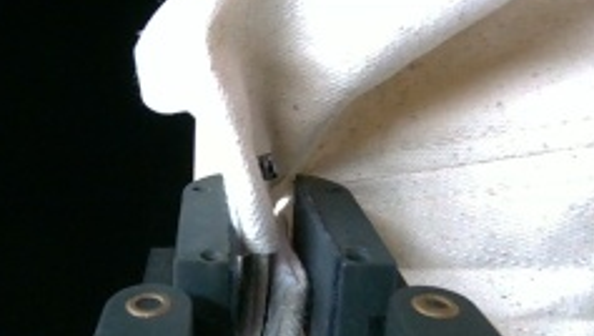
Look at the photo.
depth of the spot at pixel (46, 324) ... 117.1 cm.
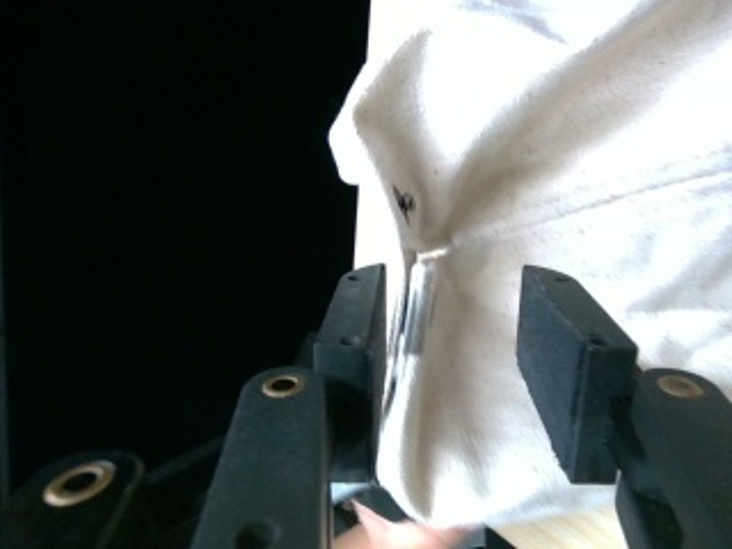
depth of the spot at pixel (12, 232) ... 104.3 cm.
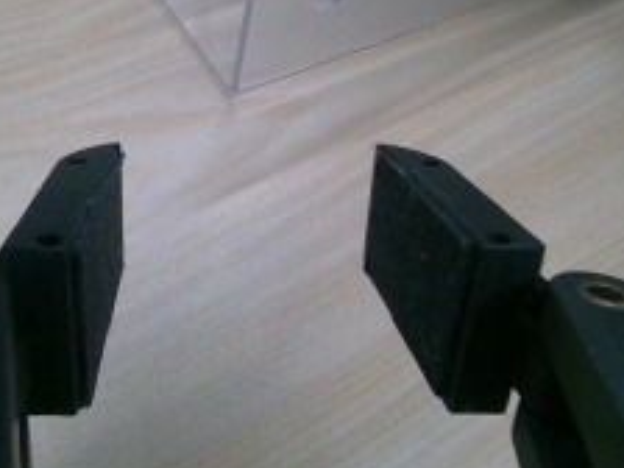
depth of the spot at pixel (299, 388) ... 14.9 cm.
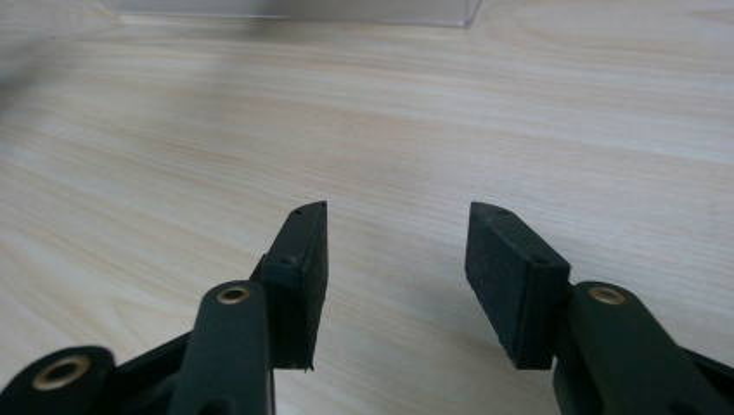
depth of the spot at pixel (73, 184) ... 22.4 cm.
